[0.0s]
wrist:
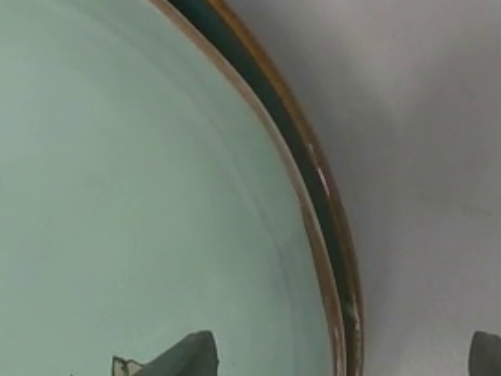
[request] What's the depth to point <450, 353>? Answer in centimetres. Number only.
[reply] 18.8
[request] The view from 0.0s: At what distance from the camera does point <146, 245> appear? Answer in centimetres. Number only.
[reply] 20.9
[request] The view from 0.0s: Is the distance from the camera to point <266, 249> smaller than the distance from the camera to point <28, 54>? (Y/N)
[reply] Y.
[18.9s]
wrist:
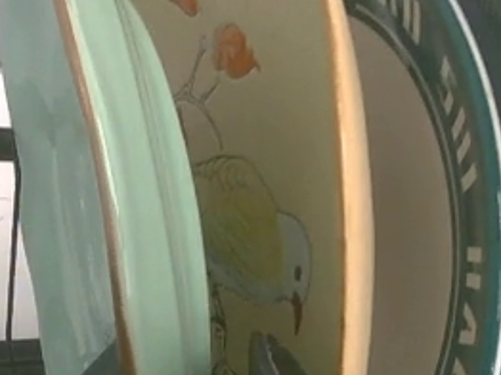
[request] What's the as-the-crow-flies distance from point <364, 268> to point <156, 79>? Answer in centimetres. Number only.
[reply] 5.1
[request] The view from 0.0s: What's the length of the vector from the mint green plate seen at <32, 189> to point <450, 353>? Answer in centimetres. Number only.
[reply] 13.2
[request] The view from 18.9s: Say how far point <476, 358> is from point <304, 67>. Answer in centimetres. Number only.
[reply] 6.7
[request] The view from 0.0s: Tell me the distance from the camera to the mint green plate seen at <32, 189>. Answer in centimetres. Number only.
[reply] 22.5
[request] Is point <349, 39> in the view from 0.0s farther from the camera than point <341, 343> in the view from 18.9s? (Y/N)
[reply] Y.
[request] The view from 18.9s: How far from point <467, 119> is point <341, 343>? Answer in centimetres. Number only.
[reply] 5.7
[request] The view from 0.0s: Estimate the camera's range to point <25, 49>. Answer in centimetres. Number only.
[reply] 20.9
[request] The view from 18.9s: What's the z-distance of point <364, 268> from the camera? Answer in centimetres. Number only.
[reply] 13.3
